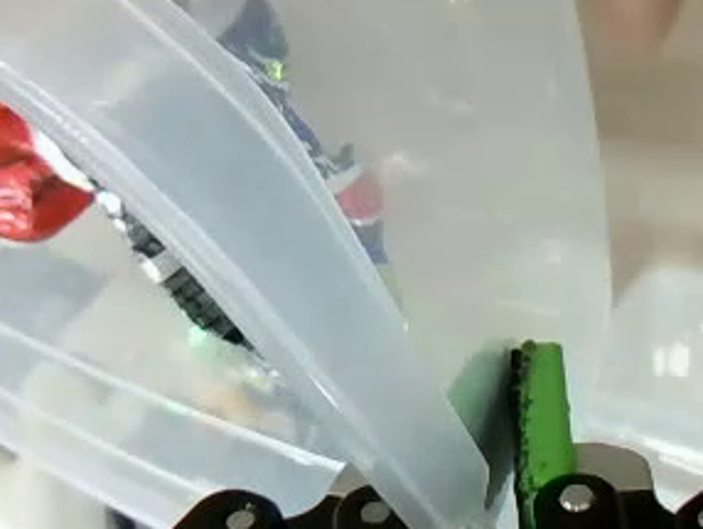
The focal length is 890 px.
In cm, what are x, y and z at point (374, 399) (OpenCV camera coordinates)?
(0.3, 1.6, 10.5)

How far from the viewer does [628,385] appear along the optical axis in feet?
1.431

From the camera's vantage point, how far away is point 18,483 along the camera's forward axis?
2.466 feet

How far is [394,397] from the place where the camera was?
0.352 ft

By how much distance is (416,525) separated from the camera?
110 mm

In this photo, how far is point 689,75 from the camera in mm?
289

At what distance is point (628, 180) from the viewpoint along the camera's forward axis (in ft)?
1.116

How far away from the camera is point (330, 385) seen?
10.2 cm

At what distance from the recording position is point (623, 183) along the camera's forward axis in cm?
34.3

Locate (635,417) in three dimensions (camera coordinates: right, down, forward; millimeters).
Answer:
(149, 83, 453)

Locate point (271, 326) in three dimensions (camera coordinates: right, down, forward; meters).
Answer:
(-0.009, 0.007, 0.098)

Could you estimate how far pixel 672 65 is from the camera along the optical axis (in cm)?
29.0
